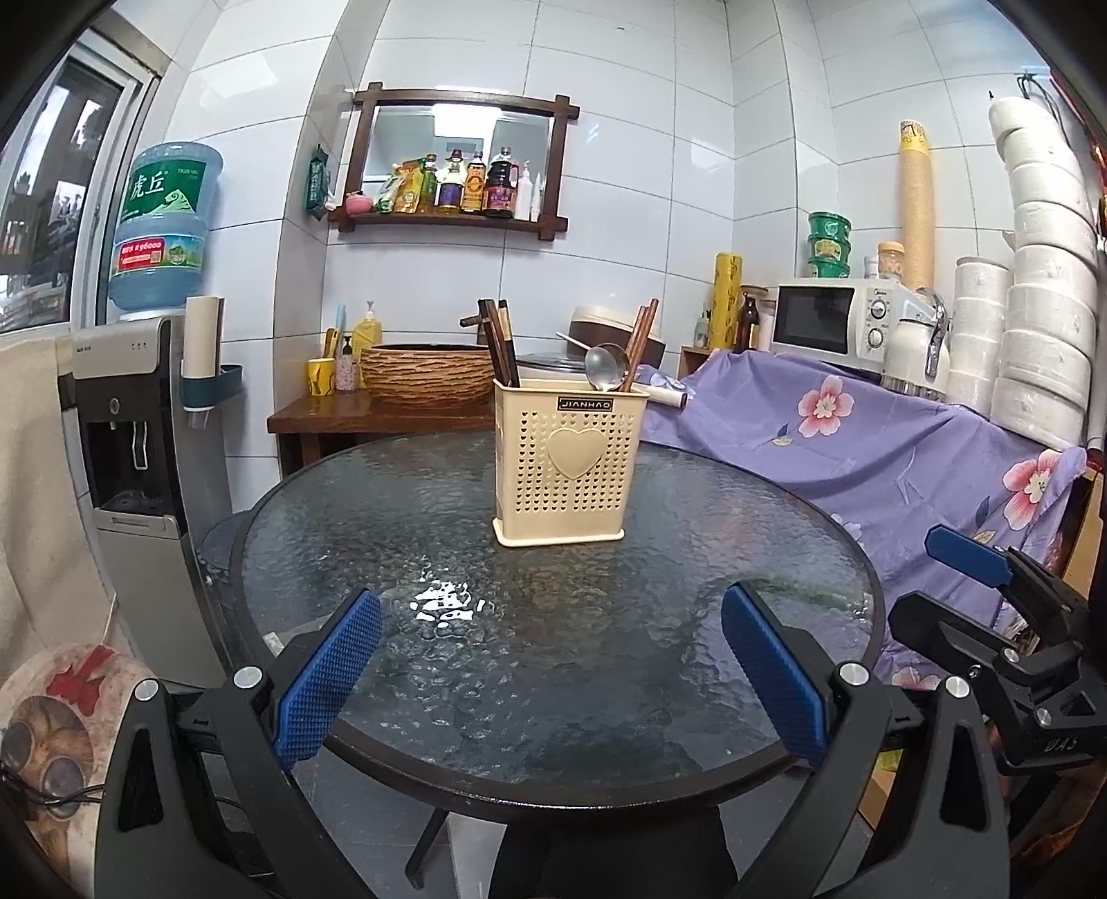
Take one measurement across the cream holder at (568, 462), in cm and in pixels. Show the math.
Real size ≈ 13.7 cm
Edges: (496, 462), (634, 464)
Size in pixels = √((634 − 496)² + (464 − 462)²) = 138 px
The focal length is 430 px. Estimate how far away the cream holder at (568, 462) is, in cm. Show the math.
Depth = focal length × real size ÷ size in pixels = 430 × 13.7 ÷ 138 = 42.7 cm
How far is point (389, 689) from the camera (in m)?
0.225
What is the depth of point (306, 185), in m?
0.805
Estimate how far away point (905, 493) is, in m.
0.597
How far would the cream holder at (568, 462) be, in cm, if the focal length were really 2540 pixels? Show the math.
Depth = focal length × real size ÷ size in pixels = 2540 × 13.7 ÷ 138 = 252.2 cm
